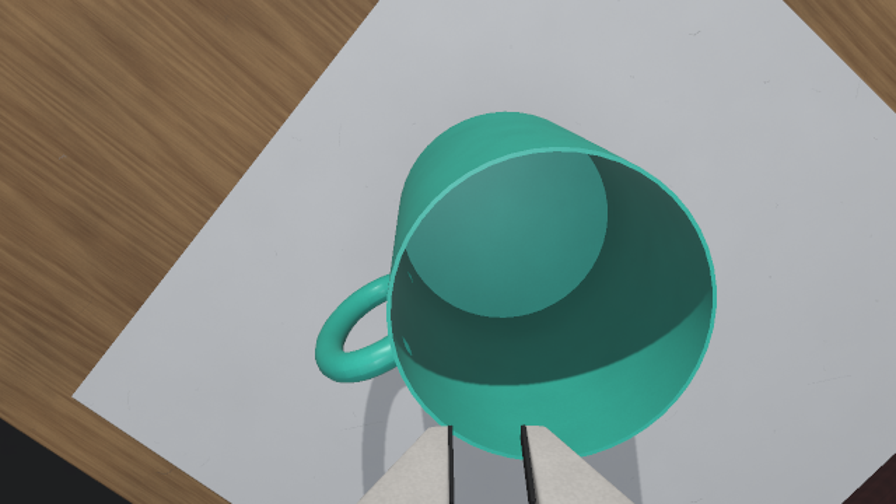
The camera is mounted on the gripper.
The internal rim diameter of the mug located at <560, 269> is 9.1 cm.
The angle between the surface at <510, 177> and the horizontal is 0°.
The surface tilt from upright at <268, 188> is 90°.
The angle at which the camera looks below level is 75°.
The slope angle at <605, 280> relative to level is 90°.
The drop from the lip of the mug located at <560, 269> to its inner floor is 12.1 cm.
